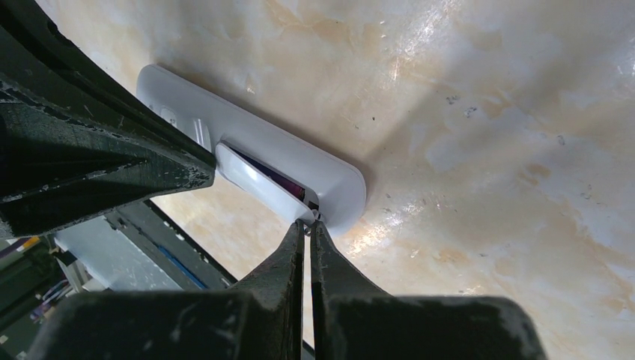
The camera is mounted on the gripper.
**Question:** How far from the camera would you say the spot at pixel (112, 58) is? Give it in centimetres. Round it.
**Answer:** ~20 cm

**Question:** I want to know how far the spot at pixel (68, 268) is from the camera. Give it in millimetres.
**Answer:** ~689 mm

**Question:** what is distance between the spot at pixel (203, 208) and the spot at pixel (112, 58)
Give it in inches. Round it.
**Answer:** ~5 in

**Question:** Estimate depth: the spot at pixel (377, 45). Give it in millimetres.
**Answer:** ~113 mm

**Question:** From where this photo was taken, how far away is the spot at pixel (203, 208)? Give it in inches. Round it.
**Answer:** ~10 in

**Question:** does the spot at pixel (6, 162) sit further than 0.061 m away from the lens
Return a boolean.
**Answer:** True

